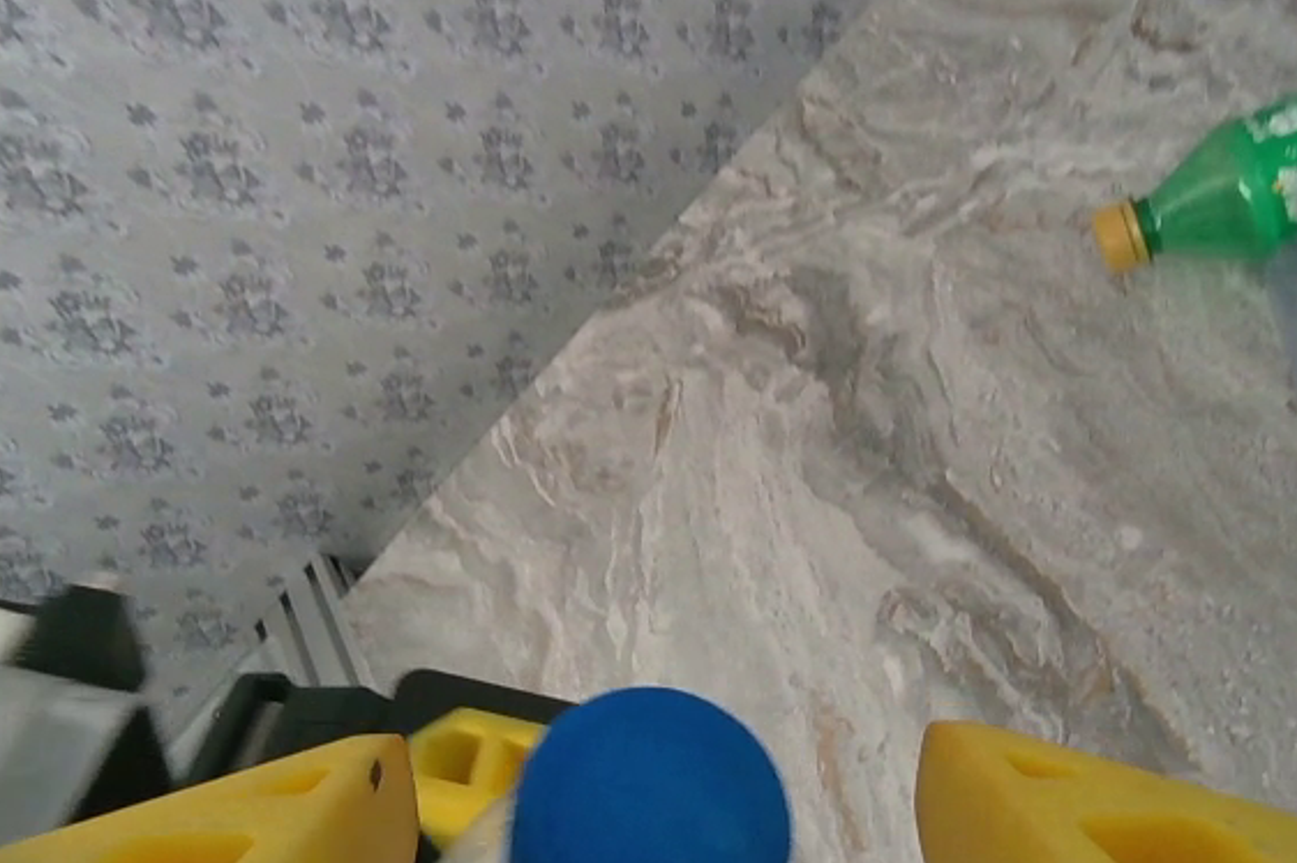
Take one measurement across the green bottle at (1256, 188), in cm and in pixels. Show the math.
Physical span ≈ 5.5 cm
Edges: (1230, 120), (1278, 245)
Span in pixels = sqrt((1278 - 1230)^2 + (245 - 120)^2) = 134 px
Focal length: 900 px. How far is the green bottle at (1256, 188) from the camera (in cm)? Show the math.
Distance from the camera = focal length * physical span / span in pixels = 900 * 5.5 / 134 = 36.9 cm
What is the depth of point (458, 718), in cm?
17.2
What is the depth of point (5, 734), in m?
0.10
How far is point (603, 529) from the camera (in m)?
0.54
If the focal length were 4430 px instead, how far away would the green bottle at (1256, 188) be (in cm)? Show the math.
Distance from the camera = focal length * physical span / span in pixels = 4430 * 5.5 / 134 = 181.8 cm
